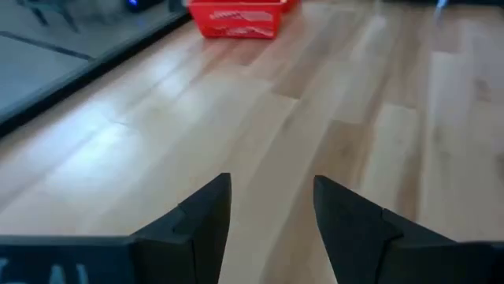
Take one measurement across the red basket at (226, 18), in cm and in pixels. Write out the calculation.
Real span ≈ 13.6 cm
Opposite edges: (194, 19), (280, 19)
Span in pixels = 280 − 194 = 86 px
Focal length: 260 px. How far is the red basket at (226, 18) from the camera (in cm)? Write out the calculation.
Depth = focal length × real span ÷ span in pixels = 260 × 13.6 ÷ 86 = 41.1 cm
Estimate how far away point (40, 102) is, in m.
0.310
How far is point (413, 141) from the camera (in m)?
0.245
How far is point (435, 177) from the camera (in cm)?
21.6
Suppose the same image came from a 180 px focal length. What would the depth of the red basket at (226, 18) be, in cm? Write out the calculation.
Depth = focal length × real span ÷ span in pixels = 180 × 13.6 ÷ 86 = 28.5 cm
